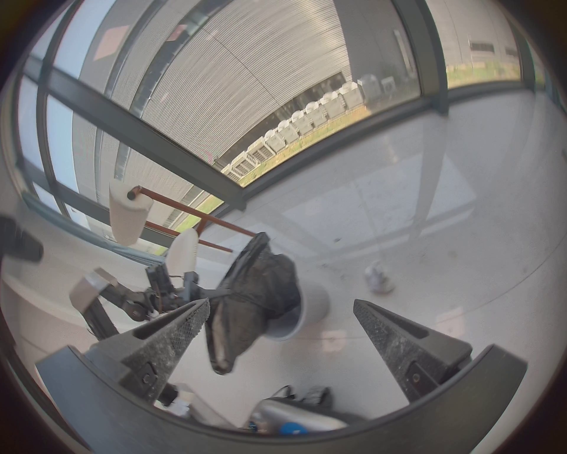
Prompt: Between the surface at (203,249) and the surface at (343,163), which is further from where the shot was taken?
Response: surface at (203,249)

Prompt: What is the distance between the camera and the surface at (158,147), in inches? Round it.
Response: 30

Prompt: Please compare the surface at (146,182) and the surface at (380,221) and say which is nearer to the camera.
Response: surface at (380,221)

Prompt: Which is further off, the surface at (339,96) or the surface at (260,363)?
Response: surface at (339,96)

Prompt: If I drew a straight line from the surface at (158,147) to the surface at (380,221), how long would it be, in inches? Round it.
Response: 53

